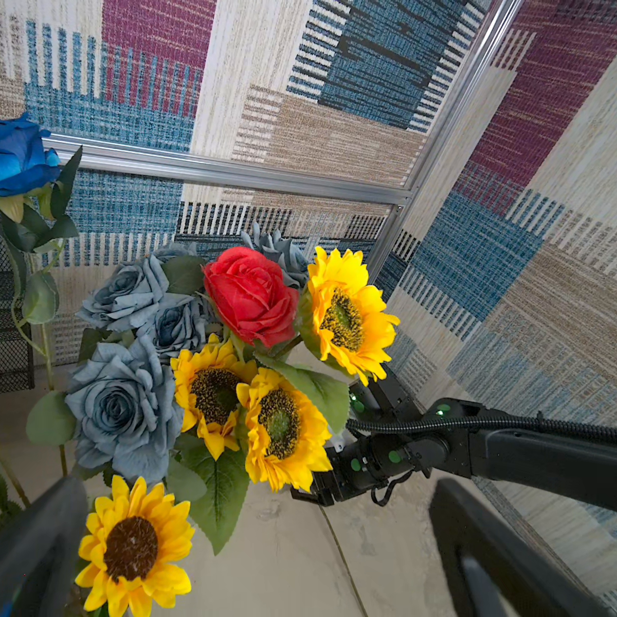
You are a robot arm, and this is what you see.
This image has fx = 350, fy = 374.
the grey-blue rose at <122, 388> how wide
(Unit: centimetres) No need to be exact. Approximately 7 centimetres
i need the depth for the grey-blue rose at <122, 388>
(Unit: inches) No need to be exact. Approximately 10 inches
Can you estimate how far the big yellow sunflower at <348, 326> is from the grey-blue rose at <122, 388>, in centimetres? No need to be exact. Approximately 16 centimetres
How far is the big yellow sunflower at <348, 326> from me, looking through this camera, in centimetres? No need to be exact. Approximately 24 centimetres
